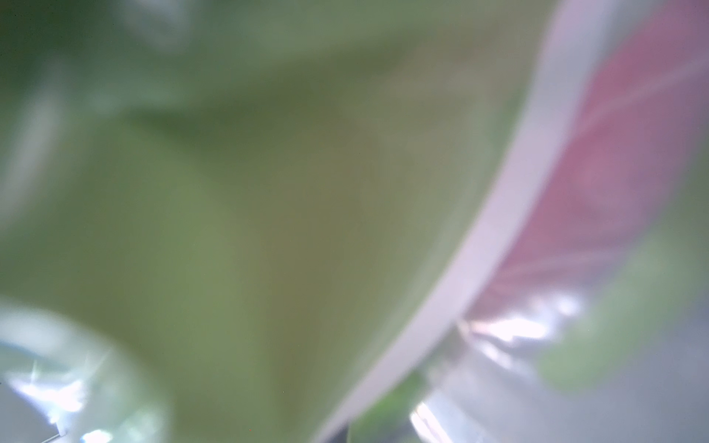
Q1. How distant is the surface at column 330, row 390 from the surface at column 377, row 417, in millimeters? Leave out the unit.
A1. 38

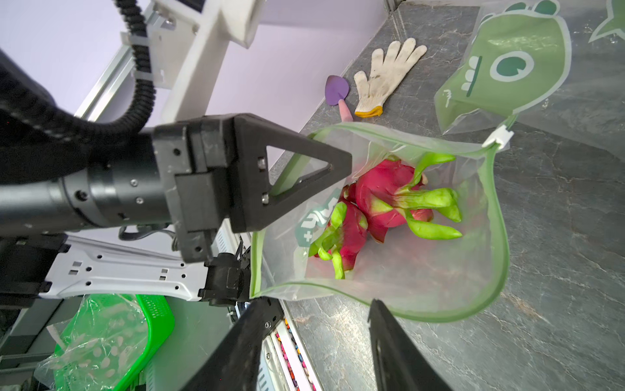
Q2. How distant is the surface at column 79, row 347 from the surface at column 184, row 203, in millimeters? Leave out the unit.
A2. 939

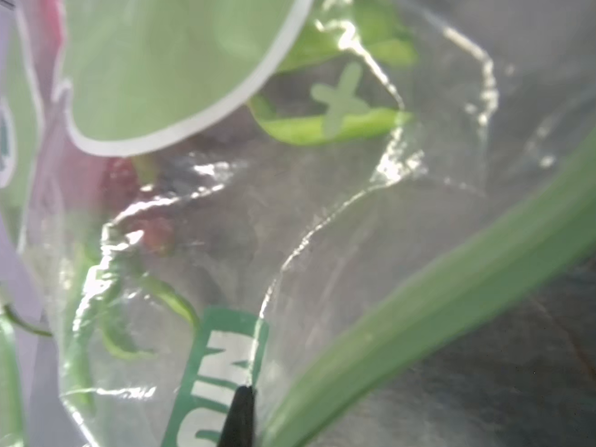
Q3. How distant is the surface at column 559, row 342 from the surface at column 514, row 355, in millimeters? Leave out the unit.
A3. 11

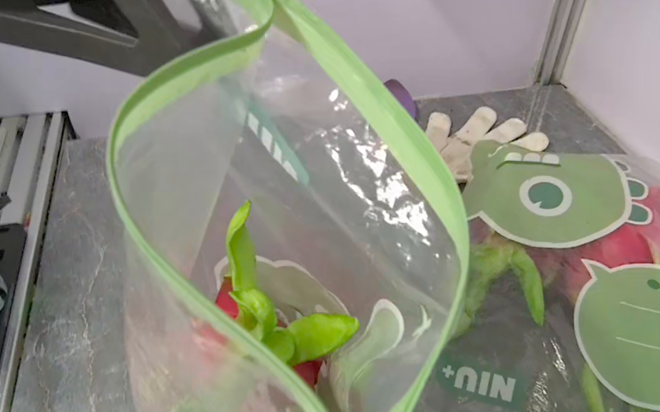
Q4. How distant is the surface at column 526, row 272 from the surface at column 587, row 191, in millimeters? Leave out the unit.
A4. 98

